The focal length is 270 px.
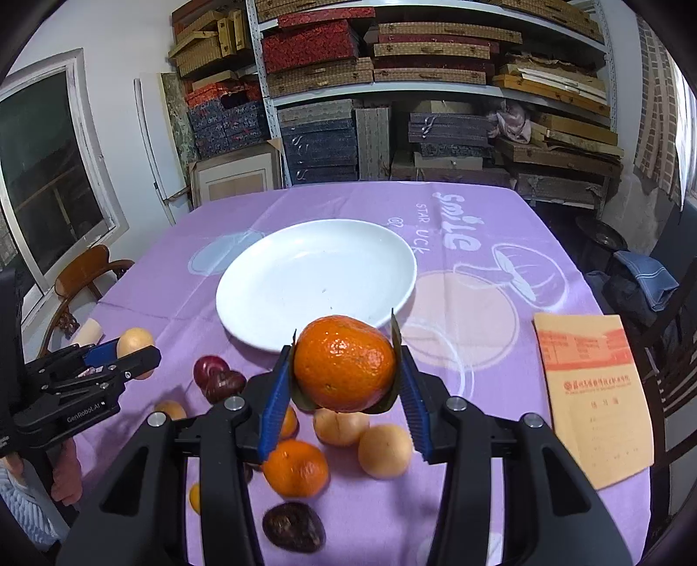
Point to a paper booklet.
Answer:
[596,392]

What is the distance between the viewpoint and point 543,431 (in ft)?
0.17

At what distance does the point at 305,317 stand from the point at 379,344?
0.688ft

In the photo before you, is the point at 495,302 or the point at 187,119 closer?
the point at 495,302

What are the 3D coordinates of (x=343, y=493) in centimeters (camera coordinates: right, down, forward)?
(0.0, 16.4, 16.6)

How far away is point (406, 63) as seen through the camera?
90.4 cm

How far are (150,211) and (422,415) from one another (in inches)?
66.82

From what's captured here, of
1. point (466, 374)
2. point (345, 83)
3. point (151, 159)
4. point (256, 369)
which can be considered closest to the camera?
point (466, 374)

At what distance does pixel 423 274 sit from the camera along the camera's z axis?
357 millimetres

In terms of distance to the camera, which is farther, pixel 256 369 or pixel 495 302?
pixel 495 302

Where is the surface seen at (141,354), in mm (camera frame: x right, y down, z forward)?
(-158, 52, 161)

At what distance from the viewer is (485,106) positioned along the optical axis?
1.04 meters

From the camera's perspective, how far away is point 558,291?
11.37 inches

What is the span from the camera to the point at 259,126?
1.28 meters

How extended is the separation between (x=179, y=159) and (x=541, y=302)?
1.86m

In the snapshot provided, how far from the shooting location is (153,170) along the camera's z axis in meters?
1.16

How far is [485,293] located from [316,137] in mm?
1266

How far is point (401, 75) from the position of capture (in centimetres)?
92.6

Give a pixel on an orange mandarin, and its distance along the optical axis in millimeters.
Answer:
(344, 364), 102 millimeters
